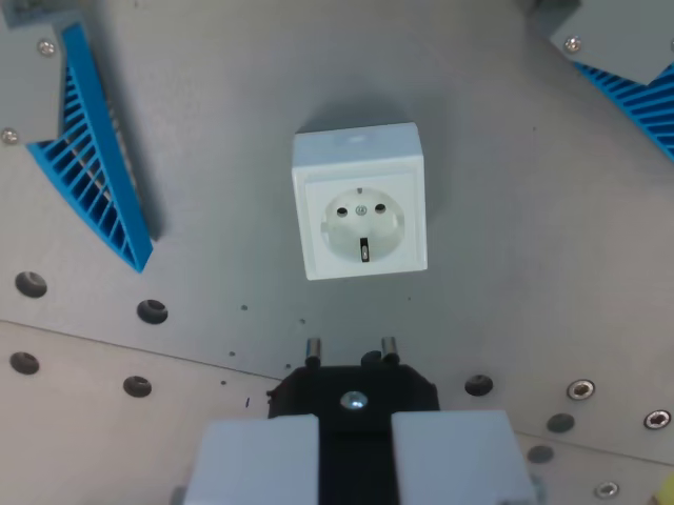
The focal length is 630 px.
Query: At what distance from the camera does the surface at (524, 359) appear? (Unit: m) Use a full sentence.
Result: The distance from the camera to the surface at (524, 359) is 0.397m.
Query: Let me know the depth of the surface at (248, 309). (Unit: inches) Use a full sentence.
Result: Seen from the camera, the surface at (248, 309) lies at a depth of 15.0in.
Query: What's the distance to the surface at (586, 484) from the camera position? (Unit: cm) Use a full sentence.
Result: The range from the camera to the surface at (586, 484) is 45.2cm.
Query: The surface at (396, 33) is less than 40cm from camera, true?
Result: Yes
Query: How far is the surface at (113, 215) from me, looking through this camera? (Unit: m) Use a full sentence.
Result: Relative to the camera, the surface at (113, 215) sits at a depth of 0.329m.
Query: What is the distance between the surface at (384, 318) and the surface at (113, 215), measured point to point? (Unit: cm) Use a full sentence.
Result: In the real scene, the surface at (384, 318) and the surface at (113, 215) are separated by 16.5cm, point to point.
